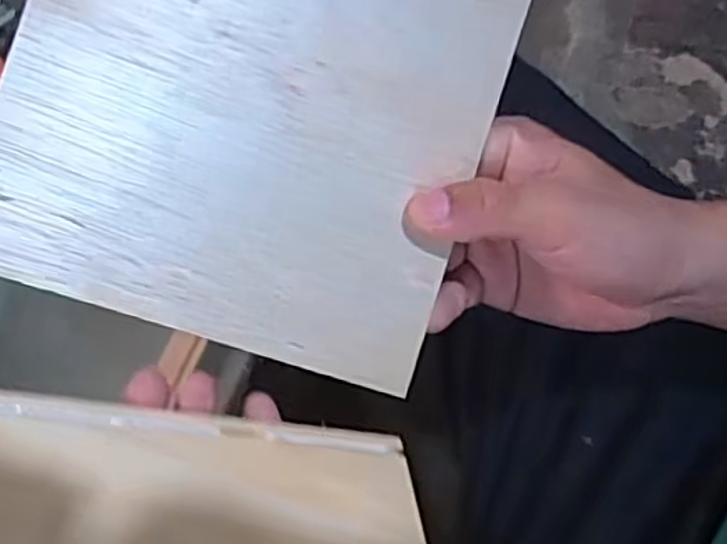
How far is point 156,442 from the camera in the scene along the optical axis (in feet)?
0.985

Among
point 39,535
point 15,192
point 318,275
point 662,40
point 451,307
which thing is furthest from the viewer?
point 662,40

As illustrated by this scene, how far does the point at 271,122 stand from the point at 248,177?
0.024 metres

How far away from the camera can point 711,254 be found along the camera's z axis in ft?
1.152

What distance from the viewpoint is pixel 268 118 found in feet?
1.027

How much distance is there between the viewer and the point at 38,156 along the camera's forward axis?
0.941 feet

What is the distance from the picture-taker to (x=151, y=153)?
300mm

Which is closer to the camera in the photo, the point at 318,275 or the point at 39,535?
the point at 39,535

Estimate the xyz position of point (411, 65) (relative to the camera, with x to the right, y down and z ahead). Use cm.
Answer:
(1.9, -8.6, 32.8)

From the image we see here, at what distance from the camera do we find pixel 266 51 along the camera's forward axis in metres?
0.309

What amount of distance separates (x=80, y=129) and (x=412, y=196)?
13.5 cm

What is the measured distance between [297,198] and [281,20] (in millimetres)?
71

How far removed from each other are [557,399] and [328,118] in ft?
0.774

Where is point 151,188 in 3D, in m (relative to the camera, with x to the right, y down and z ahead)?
(-0.082, -0.033, 0.301)

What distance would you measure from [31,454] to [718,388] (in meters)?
0.348

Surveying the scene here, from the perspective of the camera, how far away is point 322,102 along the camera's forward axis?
319 mm

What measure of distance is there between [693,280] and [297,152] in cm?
17.3

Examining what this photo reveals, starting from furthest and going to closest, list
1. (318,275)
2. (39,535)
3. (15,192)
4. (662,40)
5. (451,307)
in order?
(662,40), (451,307), (318,275), (15,192), (39,535)

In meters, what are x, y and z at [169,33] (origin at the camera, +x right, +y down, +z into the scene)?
(-0.075, -0.092, 0.297)

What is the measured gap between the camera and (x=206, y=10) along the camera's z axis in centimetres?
30.0

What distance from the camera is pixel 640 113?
4.024ft

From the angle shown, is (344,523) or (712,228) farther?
(712,228)
